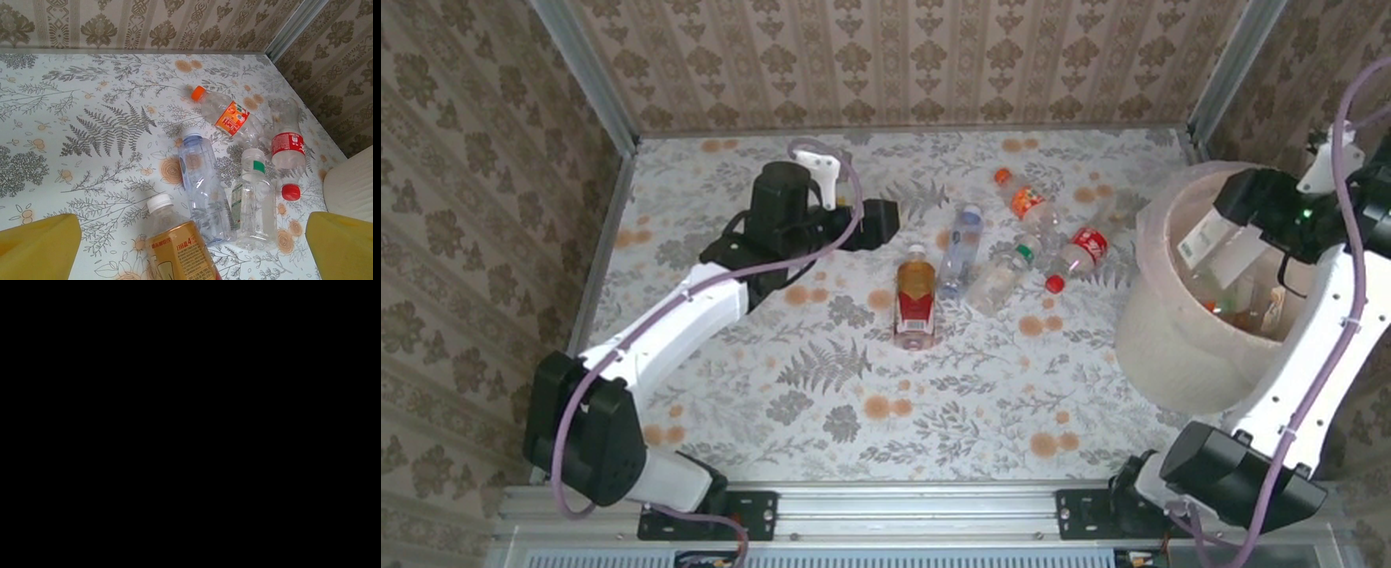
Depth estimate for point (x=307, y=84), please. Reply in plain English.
Around 71.0 cm.
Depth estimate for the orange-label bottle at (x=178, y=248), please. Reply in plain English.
Around 24.4 cm.
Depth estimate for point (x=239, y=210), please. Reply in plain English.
Around 33.0 cm.
